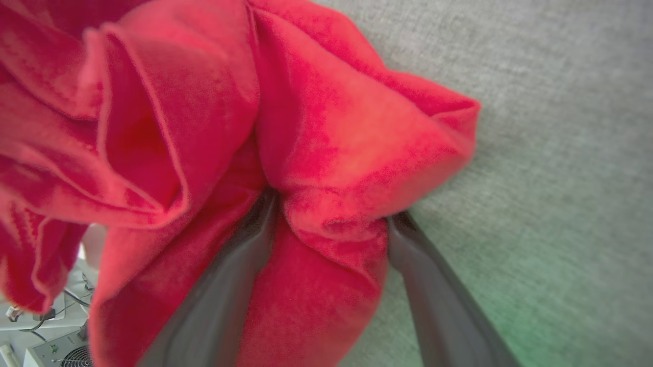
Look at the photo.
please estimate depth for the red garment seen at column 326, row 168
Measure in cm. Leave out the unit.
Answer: 8.2
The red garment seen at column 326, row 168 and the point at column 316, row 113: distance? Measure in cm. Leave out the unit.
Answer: 1.9
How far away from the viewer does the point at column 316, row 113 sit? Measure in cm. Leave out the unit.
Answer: 8.5
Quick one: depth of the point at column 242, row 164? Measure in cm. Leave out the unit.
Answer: 9.7
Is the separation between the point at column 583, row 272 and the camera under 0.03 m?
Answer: No
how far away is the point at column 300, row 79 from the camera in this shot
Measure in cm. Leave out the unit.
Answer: 8.6
